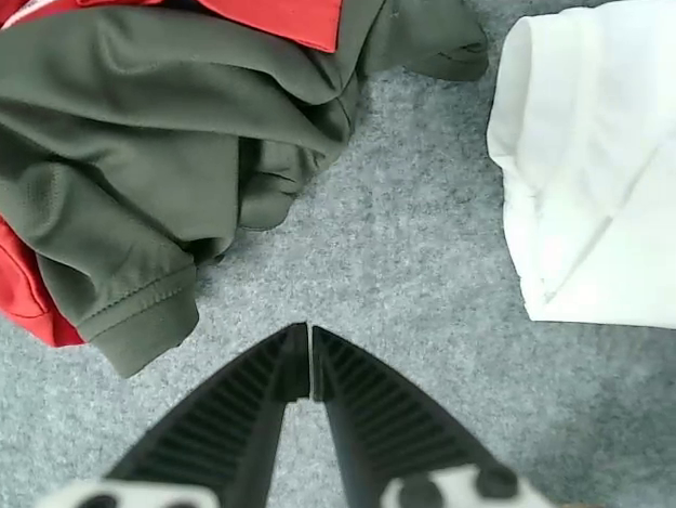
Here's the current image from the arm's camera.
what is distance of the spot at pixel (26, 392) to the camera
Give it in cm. About 27.4 centimetres.
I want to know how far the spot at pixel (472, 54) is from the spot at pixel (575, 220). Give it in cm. I'd say 8.0 centimetres.
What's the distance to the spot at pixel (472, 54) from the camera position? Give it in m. The spot at pixel (472, 54) sits about 0.197 metres away.
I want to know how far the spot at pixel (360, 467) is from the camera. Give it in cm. It's 8.4 centimetres away.
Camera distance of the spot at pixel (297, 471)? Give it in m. Approximately 0.262 metres.
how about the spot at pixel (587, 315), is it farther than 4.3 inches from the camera yes
